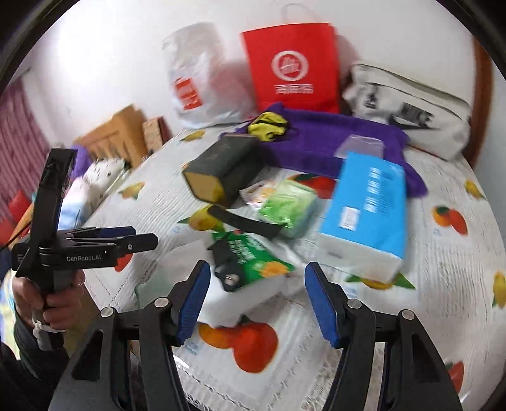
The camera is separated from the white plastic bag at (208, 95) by 0.43 m.
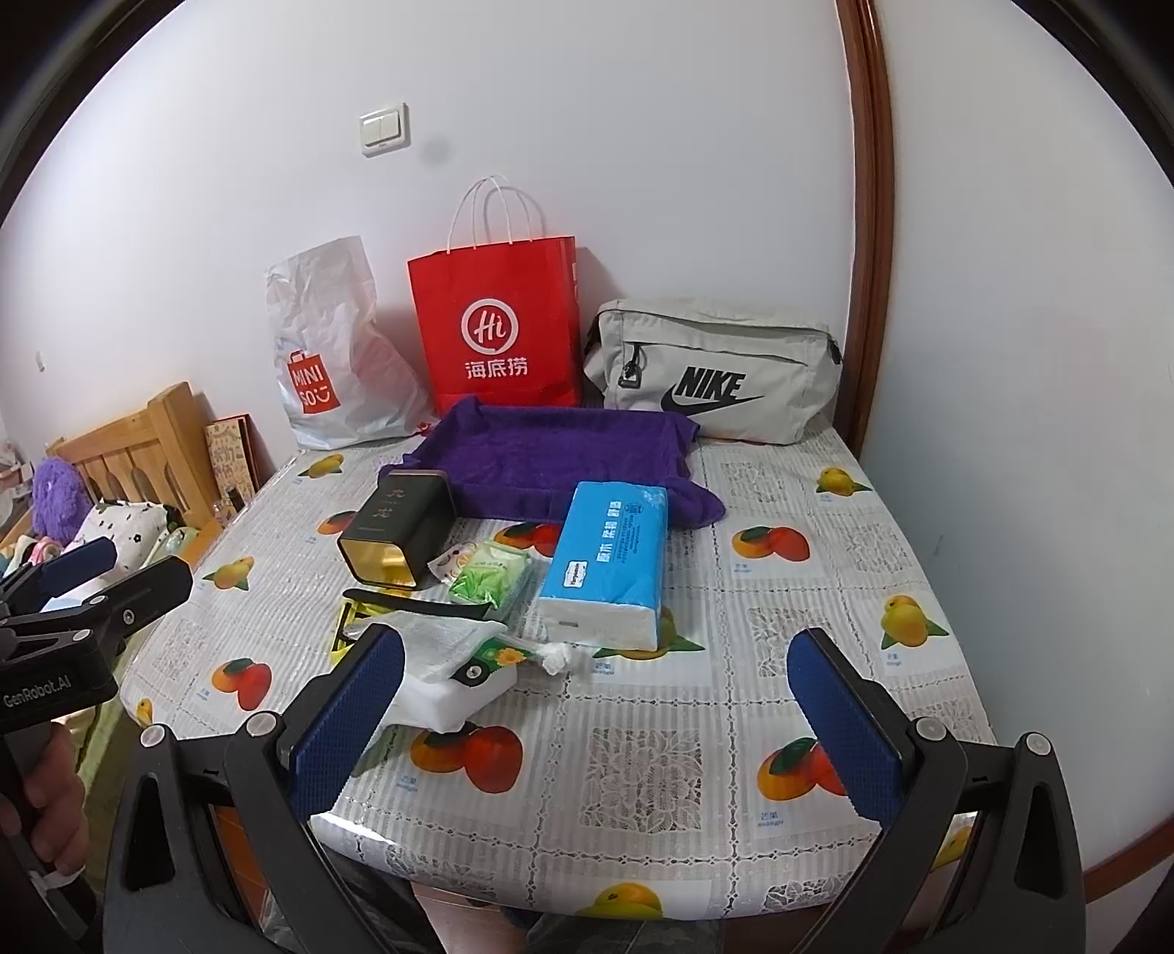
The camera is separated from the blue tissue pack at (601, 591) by 0.33 m.
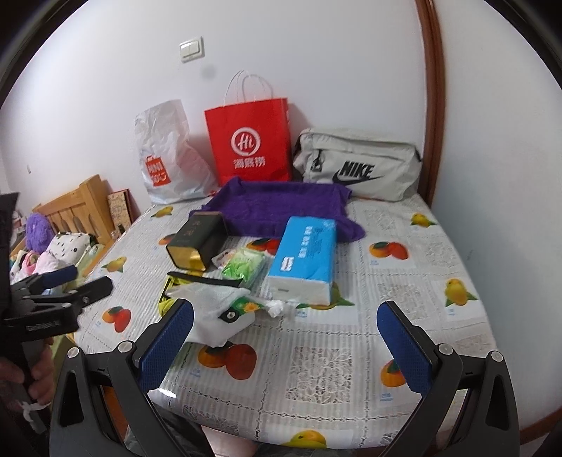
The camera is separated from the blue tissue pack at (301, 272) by 0.30 m.
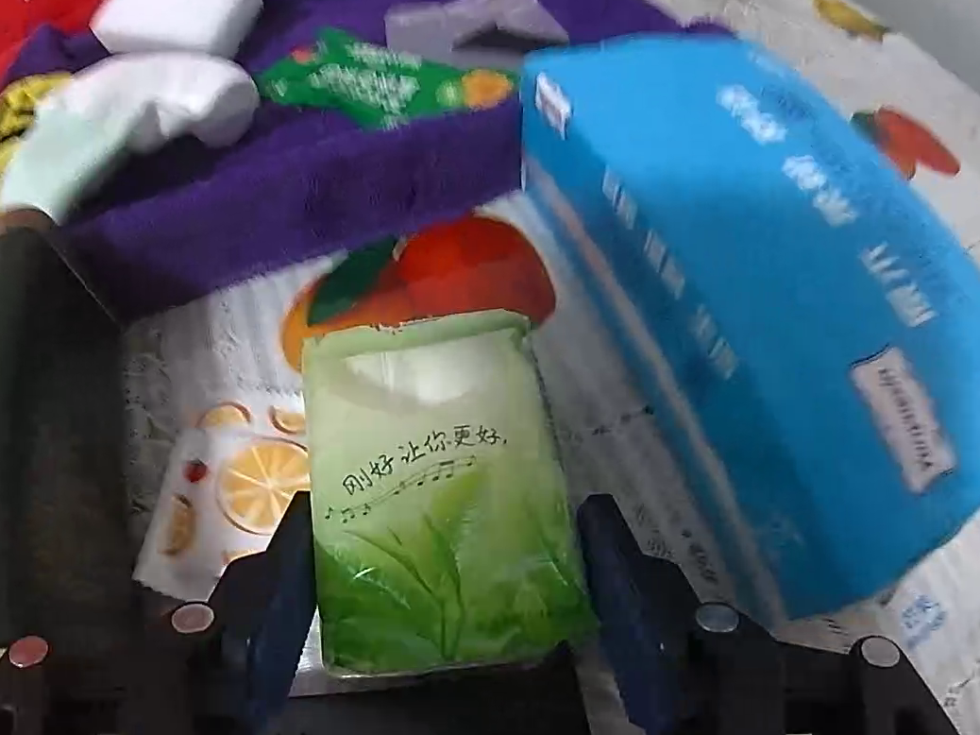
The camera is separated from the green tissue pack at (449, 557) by 0.10 m.
